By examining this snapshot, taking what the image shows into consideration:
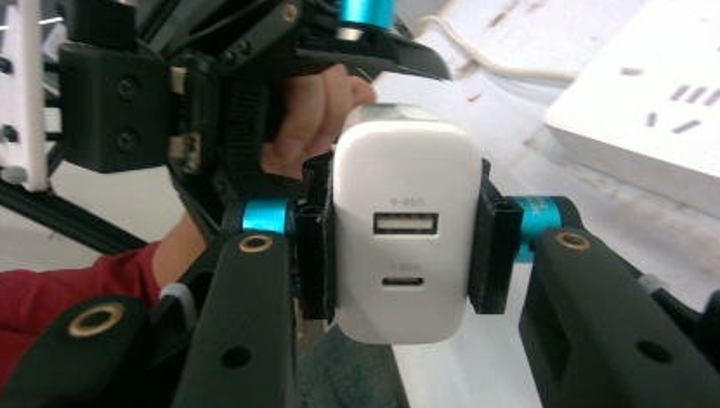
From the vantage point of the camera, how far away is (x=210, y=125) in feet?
0.50

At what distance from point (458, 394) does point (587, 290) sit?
0.14 m

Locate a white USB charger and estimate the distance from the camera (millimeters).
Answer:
(403, 169), 87 millimeters

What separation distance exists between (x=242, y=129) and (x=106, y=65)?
51 mm

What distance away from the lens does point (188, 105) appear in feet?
0.51

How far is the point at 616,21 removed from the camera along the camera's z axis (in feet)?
0.81

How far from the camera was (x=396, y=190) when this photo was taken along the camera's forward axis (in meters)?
0.09

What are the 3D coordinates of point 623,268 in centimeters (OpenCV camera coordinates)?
(4.8, 1.2, 6.7)

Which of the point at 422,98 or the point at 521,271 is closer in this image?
the point at 521,271

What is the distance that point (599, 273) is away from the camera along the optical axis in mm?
66

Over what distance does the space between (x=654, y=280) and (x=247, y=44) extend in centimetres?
13.0

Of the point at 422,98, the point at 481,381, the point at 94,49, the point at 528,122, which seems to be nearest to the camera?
the point at 94,49

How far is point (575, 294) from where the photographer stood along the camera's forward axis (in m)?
0.06

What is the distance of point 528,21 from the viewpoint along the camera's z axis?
32.8 cm

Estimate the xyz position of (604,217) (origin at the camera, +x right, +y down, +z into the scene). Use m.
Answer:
(0.115, 0.007, 0.176)

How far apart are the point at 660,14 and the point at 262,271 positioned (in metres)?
0.23

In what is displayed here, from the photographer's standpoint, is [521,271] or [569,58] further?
[569,58]

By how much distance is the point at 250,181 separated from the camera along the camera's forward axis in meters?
0.16
